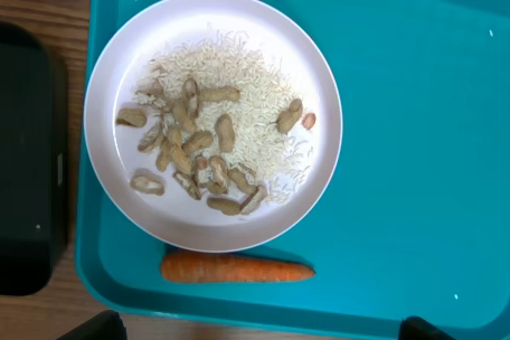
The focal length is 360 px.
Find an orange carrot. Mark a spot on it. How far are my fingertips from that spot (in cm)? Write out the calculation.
Where the fingertips would meet: pixel (259, 330), depth ≈ 9.5 cm
Orange carrot: pixel (188, 267), depth ≈ 28.6 cm
Ahead = object depth - fingertip depth = 28.6 - 9.5 = 19.1 cm
Right of the fingertips ≈ -5.7 cm
Down from the fingertips ≈ 1.8 cm
Distance = √(ahead² + right² + down²) = √(19.1² + (-5.7)² + 1.8²) = 20.0 cm
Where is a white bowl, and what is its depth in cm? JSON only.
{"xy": [178, 218], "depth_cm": 29.4}
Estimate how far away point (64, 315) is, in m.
0.315
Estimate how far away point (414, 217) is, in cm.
32.0
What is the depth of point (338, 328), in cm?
33.5
